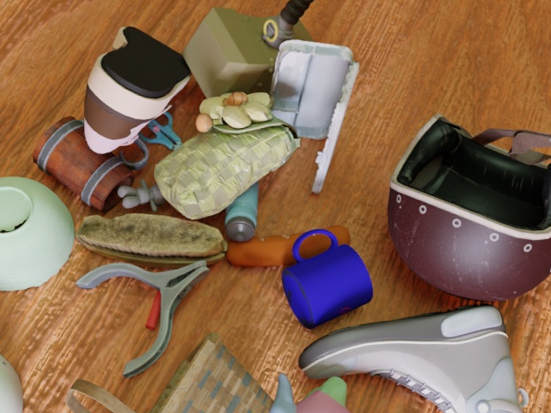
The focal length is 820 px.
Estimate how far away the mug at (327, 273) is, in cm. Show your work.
Edge pixels: (303, 233), (341, 315)
True size across the view ≈ 11.1 cm
Size in the image = √((341 − 303)² + (315 − 233)²) = 90 px
Distance from the camera = focal length × true size ÷ size in the image = 820 × 11.1 ÷ 90 = 101.1 cm
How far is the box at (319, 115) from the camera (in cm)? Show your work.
Edge pixels: (352, 53), (311, 189)
True size across the view ≈ 18.1 cm
Size in the image = √((352 − 311)² + (189 − 53)²) = 142 px
Distance from the camera = focal length × true size ÷ size in the image = 820 × 18.1 ÷ 142 = 104.5 cm
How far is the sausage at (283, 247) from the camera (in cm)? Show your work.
Edge pixels: (225, 258), (350, 239)
True size across the view ≈ 16.1 cm
Size in the image = √((350 − 225)² + (258 − 239)²) = 126 px
Distance from the camera = focal length × true size ÷ size in the image = 820 × 16.1 ÷ 126 = 104.8 cm
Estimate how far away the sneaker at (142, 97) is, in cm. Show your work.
Edge pixels: (167, 45), (89, 148)
True size across the view ≈ 16.7 cm
Size in the image = √((167 − 89)² + (148 − 45)²) = 129 px
Distance from the camera = focal length × true size ÷ size in the image = 820 × 16.7 ÷ 129 = 106.2 cm
